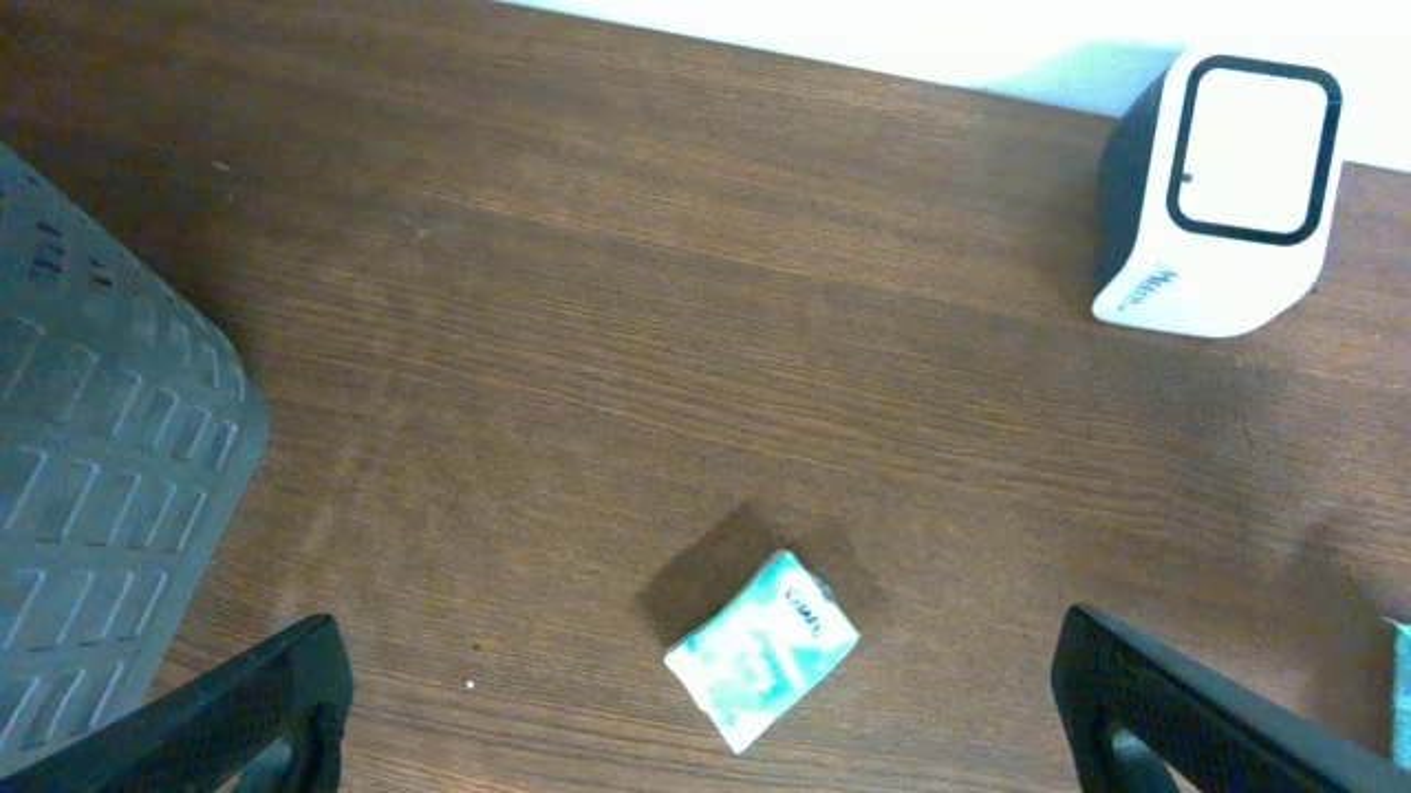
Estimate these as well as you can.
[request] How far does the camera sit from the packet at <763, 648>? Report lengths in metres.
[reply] Approximately 0.32m.
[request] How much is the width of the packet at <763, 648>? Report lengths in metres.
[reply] Approximately 0.05m.
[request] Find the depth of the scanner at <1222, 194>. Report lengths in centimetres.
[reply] Approximately 35cm.
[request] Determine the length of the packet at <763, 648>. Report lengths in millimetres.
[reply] Approximately 78mm.
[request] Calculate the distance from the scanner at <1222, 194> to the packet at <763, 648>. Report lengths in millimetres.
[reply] Approximately 312mm.
